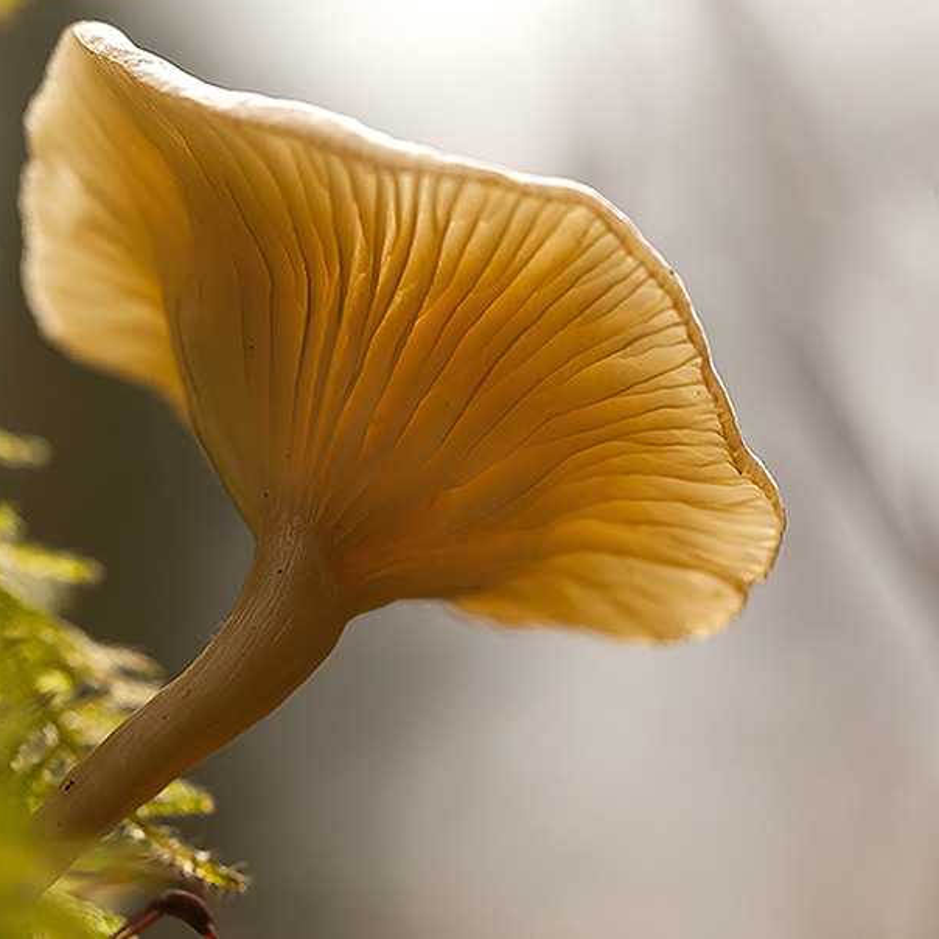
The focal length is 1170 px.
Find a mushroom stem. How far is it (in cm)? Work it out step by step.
Position in the image: (205, 695)
Edges: (38, 891), (330, 568)
Span in pixels = √((330 − 38)² + (891 − 568)²) = 435 px
Actual span ≈ 1.4 cm
Distance = focal length × actual span ÷ span in pixels = 1170 × 1.4 ÷ 435 = 3.8 cm
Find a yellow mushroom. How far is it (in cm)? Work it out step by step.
Position in the image: (375, 389)
Edges: (27, 165), (736, 613)
Span in pixels = √((736 − 27)² + (613 − 165)²) = 839 px
Actual span ≈ 2.9 cm
Distance = focal length × actual span ÷ span in pixels = 1170 × 2.9 ÷ 839 = 4.0 cm
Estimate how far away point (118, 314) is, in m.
0.06
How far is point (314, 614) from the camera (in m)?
0.04
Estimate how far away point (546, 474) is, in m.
0.04
